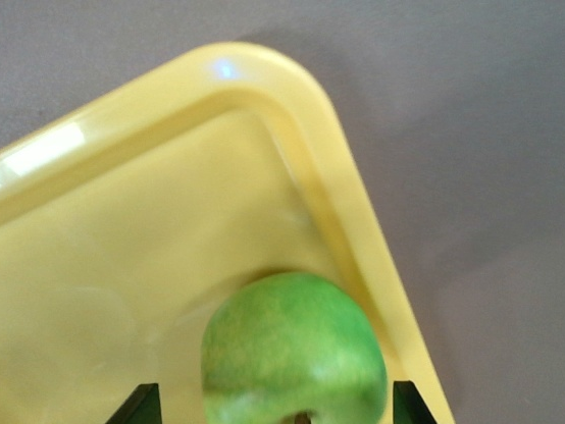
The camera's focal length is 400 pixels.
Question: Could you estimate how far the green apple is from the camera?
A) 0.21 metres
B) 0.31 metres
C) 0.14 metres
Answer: C

